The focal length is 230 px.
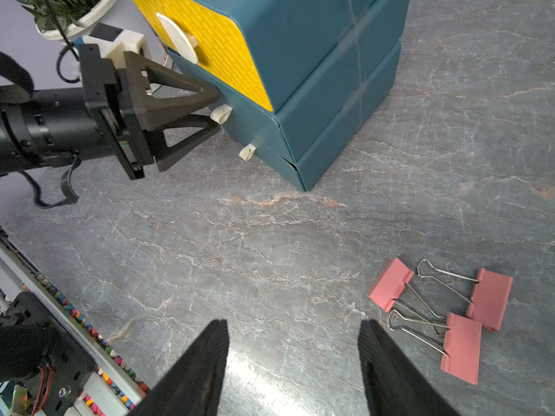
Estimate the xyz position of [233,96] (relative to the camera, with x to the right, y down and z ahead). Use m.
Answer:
(-0.041, -0.099, 0.223)

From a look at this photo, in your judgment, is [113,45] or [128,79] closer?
[128,79]

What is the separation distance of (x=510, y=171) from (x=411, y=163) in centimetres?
10.9

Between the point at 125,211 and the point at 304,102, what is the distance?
360 mm

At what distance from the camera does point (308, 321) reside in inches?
10.76

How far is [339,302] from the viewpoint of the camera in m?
0.271

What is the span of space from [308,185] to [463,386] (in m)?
0.249

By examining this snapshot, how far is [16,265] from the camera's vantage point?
0.439 meters

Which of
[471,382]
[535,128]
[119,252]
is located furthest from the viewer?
[119,252]

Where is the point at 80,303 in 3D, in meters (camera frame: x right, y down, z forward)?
(-0.295, 0.133, 0.373)

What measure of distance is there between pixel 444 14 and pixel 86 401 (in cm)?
75.0

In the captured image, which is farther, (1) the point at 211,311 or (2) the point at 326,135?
(1) the point at 211,311

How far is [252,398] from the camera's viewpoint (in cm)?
26.5

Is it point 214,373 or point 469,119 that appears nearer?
point 214,373

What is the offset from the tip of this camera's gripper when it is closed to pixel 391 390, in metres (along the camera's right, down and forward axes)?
(0.029, 0.005, -0.024)

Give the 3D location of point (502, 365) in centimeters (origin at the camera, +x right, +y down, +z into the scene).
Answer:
(21.4, 14.0, 21.3)

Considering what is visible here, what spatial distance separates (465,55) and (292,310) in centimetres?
42.3

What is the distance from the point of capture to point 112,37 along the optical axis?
0.240 m

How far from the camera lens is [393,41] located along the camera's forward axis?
259mm

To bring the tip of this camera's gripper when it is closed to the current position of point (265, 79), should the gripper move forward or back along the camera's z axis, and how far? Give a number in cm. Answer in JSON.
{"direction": "forward", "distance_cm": 6.2}

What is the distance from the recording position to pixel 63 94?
0.211 metres

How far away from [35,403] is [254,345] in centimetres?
28.3

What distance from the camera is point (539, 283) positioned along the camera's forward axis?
0.222m

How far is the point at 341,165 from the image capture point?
0.327 m

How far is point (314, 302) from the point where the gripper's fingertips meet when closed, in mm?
194

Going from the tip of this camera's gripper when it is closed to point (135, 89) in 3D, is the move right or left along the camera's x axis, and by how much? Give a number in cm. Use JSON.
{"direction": "left", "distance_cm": 12.5}

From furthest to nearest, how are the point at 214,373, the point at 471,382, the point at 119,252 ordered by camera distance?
the point at 119,252 > the point at 471,382 > the point at 214,373
